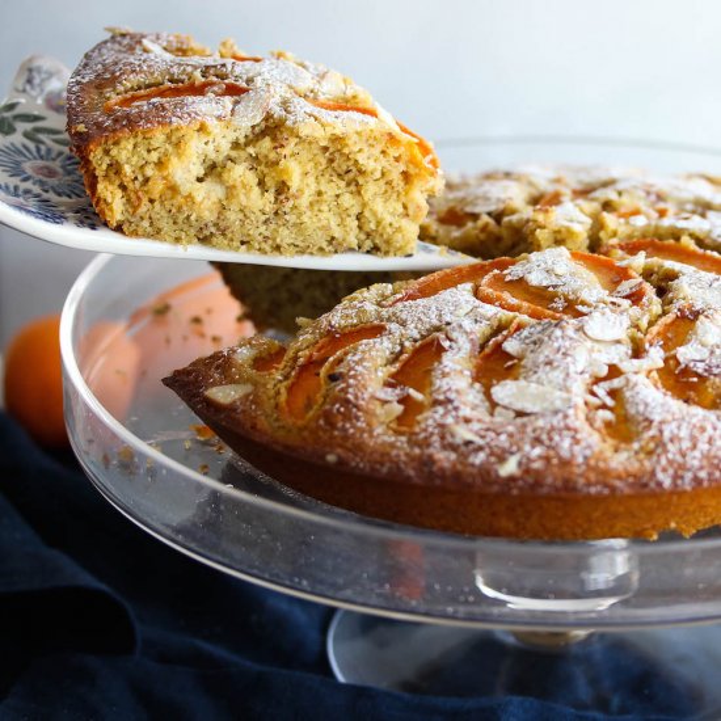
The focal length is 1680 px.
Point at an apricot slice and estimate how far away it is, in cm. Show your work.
Pixel: (451, 279)
Opposite edges: (393, 300), (514, 260)
Apparent size = sqrt((514 - 393)**2 + (300 - 260)**2) = 127 px
Real size ~ 3.5 cm
Depth = focal length * real size / apparent size = 1680 * 3.5 / 127 = 46.3 cm
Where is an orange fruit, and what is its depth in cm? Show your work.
Pixel: (37, 380)
Opposite edges: (32, 321), (42, 445)
Apparent size = sqrt((42 - 32)**2 + (445 - 321)**2) = 124 px
Real size ~ 5.0 cm
Depth = focal length * real size / apparent size = 1680 * 5.0 / 124 = 67.7 cm
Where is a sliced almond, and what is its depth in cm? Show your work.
Pixel: (228, 392)
Opposite edges: (206, 397), (252, 388)
Apparent size = sqrt((252 - 206)**2 + (397 - 388)**2) = 47 px
Real size ~ 1.2 cm
Depth = focal length * real size / apparent size = 1680 * 1.2 / 47 = 42.9 cm
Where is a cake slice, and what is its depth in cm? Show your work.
Pixel: (244, 150)
Opposite edges: (68, 105), (435, 192)
Apparent size = sqrt((435 - 68)**2 + (192 - 105)**2) = 377 px
Real size ~ 10.8 cm
Depth = focal length * real size / apparent size = 1680 * 10.8 / 377 = 48.1 cm
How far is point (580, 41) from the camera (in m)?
0.710
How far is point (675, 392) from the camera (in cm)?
41.7
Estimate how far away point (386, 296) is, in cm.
46.4
